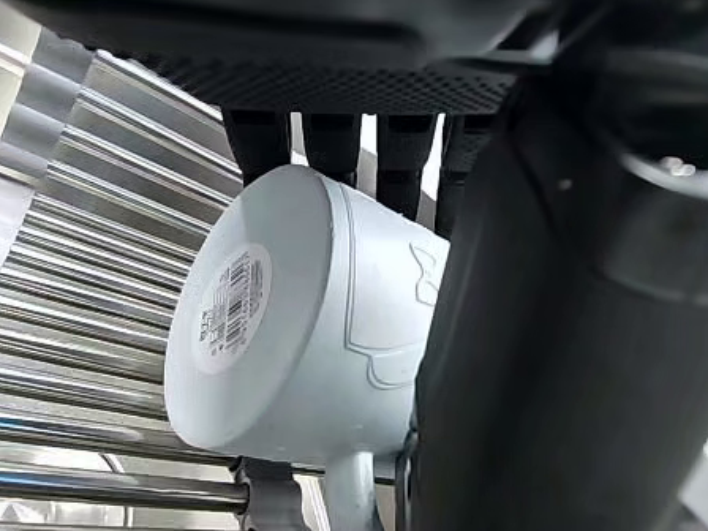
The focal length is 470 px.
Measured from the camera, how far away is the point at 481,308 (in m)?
0.051

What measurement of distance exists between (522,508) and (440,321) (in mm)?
23

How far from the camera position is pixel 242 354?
0.098 m

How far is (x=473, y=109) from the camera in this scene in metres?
0.080

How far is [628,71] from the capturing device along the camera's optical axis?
0.139 ft

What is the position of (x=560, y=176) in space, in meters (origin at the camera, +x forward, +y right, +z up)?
(0.043, 0.019, 0.008)

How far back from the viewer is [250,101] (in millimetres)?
86

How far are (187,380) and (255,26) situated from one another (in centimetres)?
8.9

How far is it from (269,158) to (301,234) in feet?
0.153

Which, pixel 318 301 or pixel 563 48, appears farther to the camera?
pixel 318 301

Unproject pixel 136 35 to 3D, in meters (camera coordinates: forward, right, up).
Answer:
(0.054, -0.024, 0.026)

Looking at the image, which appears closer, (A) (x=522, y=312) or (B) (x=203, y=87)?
(A) (x=522, y=312)

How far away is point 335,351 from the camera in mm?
84

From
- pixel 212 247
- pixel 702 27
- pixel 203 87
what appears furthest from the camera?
pixel 212 247

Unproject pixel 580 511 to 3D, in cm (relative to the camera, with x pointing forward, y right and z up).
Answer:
(5.1, 2.5, -2.7)

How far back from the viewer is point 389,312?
0.295 feet

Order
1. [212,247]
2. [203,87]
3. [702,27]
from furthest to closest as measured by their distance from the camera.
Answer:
1. [212,247]
2. [203,87]
3. [702,27]

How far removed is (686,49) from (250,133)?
10.4 centimetres

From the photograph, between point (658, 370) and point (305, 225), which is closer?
point (658, 370)

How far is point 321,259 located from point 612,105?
57 millimetres

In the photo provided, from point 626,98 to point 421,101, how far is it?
0.132ft

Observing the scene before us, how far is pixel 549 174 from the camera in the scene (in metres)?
0.044

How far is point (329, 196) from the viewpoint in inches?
3.86
